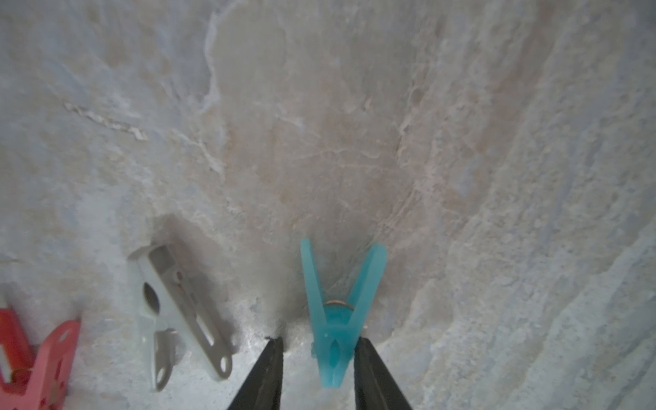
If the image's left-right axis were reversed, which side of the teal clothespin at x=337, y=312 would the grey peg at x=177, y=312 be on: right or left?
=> right
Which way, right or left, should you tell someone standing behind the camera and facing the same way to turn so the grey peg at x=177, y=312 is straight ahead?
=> left
